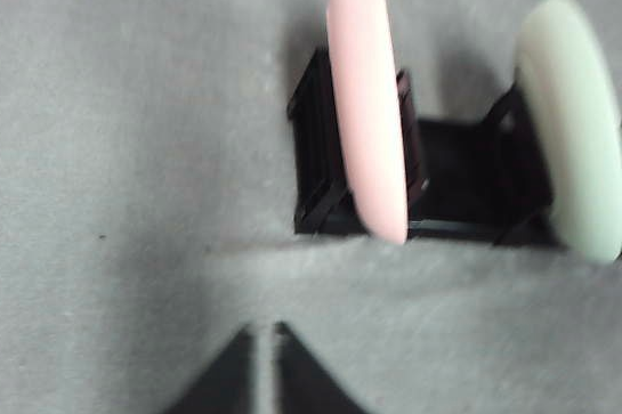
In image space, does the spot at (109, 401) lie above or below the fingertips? below
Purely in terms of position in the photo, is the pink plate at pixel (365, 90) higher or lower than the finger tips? higher
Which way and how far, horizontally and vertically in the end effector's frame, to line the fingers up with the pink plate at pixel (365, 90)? right by 5.0 cm; up by 3.8 cm
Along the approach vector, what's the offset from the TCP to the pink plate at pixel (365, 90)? roughly 16.5 cm
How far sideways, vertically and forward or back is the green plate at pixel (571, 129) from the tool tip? right by 18.4 cm; up by 0.9 cm; forward by 20.8 cm
